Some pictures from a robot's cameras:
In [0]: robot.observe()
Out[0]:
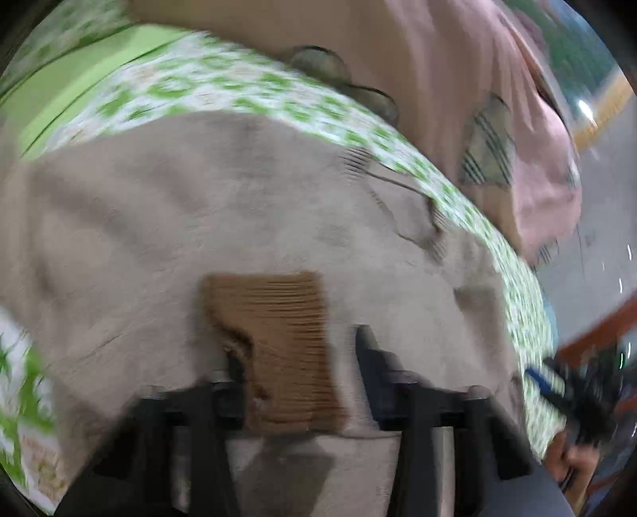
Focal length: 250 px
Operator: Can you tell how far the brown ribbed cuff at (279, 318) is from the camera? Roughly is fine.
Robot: Approximately 0.12 metres.
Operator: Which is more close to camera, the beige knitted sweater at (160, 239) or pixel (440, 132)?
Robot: Closer: the beige knitted sweater at (160, 239)
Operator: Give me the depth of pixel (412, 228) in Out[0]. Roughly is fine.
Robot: It's 0.24 metres away.
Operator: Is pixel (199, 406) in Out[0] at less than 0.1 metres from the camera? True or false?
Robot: True.
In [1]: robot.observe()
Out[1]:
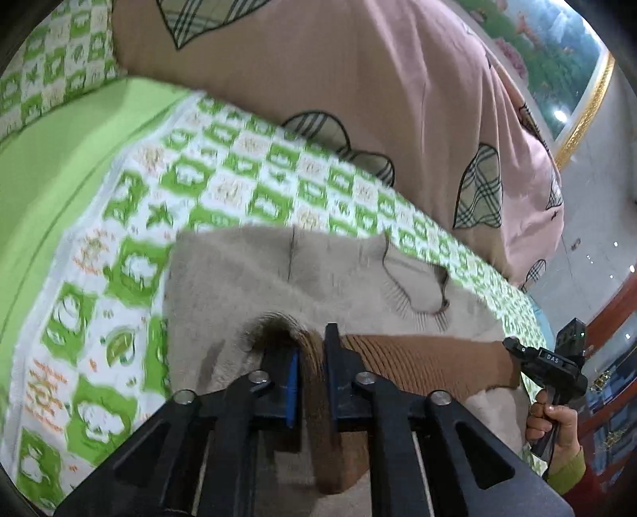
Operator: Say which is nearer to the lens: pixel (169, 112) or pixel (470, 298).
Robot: Going with pixel (169, 112).
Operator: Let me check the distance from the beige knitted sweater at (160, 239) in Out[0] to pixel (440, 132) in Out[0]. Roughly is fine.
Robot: Best guess: 0.46 metres.
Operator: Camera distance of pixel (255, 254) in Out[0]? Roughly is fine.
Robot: 0.13 metres or so.
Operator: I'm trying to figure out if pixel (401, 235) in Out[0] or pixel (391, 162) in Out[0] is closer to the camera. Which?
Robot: Pixel (401, 235) in Out[0].
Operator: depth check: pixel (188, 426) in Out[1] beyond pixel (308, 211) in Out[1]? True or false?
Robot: False.
